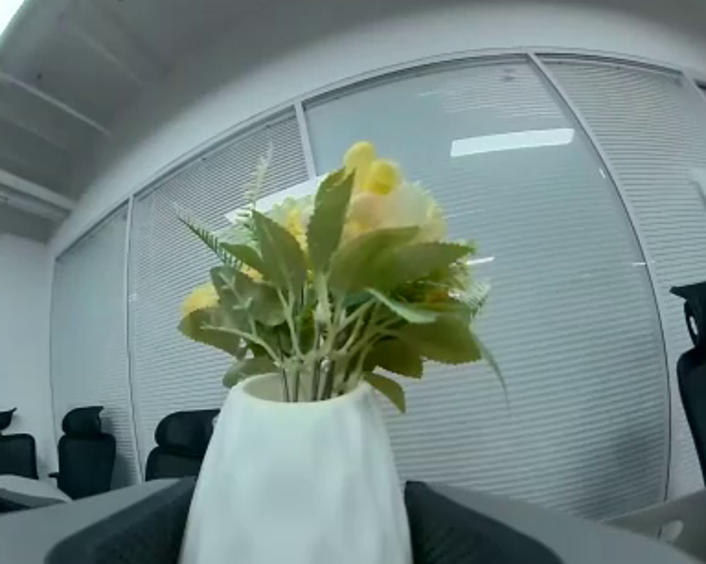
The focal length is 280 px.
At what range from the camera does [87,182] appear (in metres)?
1.599

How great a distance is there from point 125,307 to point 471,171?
1.606 m

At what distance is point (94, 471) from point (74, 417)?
0.328 metres

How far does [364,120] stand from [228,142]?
2.139ft

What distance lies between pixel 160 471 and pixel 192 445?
202mm

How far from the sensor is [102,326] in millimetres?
1139

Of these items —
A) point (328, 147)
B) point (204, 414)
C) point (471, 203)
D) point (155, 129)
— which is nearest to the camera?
point (204, 414)

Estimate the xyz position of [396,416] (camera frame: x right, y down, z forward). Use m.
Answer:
(0.138, 0.388, 0.758)

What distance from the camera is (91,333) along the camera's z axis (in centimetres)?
115.3

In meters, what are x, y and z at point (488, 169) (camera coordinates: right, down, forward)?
(0.463, -0.394, 0.940)

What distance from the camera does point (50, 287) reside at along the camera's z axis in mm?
1418

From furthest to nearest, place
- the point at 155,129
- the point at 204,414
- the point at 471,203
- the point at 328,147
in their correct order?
1. the point at 155,129
2. the point at 328,147
3. the point at 471,203
4. the point at 204,414

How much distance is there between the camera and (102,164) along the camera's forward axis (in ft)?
5.213

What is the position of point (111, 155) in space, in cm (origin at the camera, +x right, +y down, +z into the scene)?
(-169.1, -105.2, 158.0)

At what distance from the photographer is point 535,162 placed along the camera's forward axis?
91.4 cm

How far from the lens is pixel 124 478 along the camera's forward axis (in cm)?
84.7

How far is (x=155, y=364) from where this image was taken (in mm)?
983

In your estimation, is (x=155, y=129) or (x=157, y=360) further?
(x=155, y=129)

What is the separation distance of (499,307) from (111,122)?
9.681 feet

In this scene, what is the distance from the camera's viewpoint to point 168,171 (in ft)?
4.254

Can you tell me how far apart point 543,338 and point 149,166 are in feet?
6.643

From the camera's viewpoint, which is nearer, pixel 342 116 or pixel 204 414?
pixel 204 414

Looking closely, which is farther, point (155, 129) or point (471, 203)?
point (155, 129)
